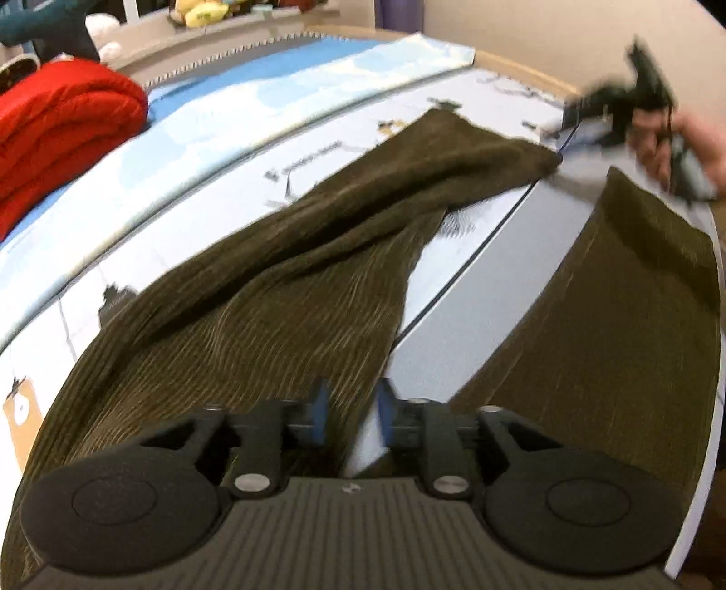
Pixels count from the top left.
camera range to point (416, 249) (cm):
30.6
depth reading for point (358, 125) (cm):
52.2
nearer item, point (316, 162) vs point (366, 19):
point (316, 162)
